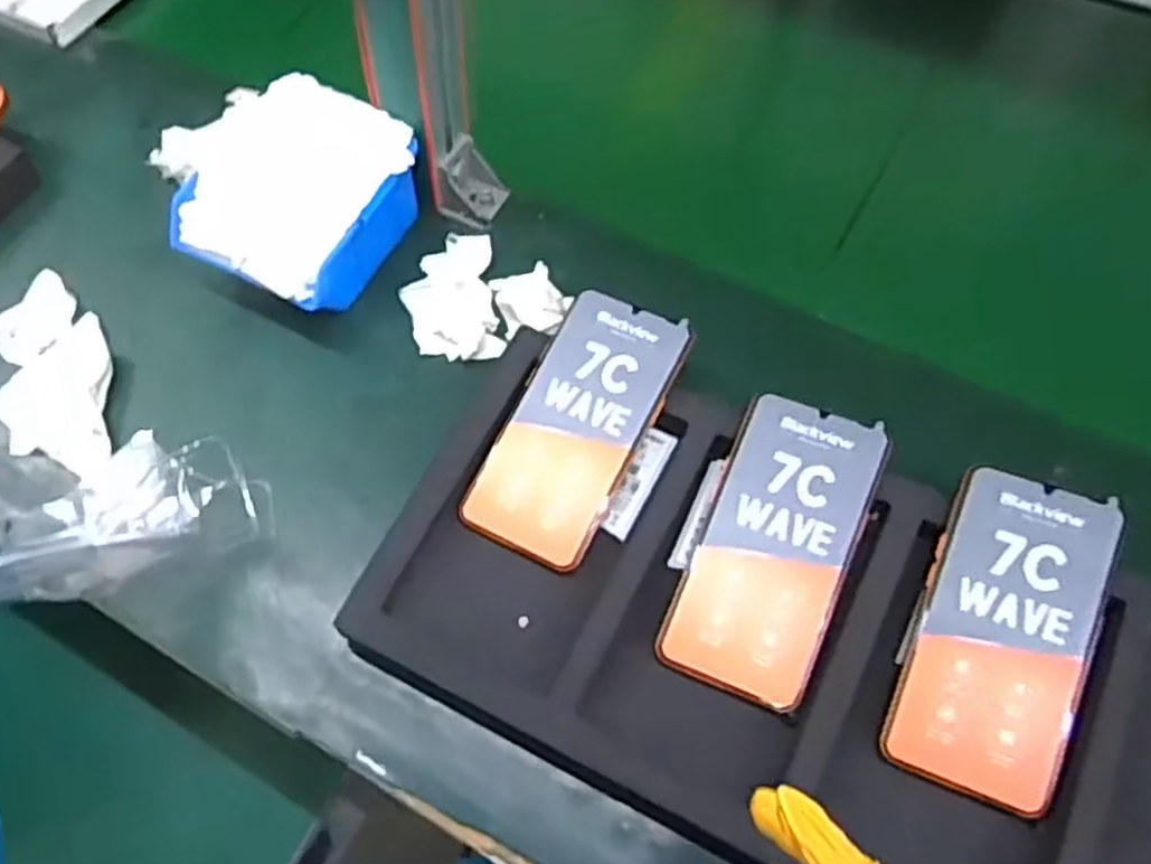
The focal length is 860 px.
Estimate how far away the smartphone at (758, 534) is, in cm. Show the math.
Opposite edges: (827, 414), (723, 691)
Real size parallel to the image plane ≈ 16.0 cm
Size in the image = √((827 - 723)² + (691 - 414)²) = 296 px
Depth = focal length × real size / size in the image = 860 × 16.0 / 296 = 46.5 cm
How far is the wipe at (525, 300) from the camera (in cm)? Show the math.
Opposite edges: (504, 326), (574, 298)
Real size parallel to the image plane ≈ 4.9 cm
Size in the image = √((574 - 504)² + (326 - 298)²) = 75 px
Depth = focal length × real size / size in the image = 860 × 4.9 / 75 = 56.2 cm
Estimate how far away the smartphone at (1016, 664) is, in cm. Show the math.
Opposite edges: (1047, 486), (959, 792)
Real size parallel to the image plane ≈ 16.0 cm
Size in the image = √((1047 - 959)² + (792 - 486)²) = 318 px
Depth = focal length × real size / size in the image = 860 × 16.0 / 318 = 43.3 cm
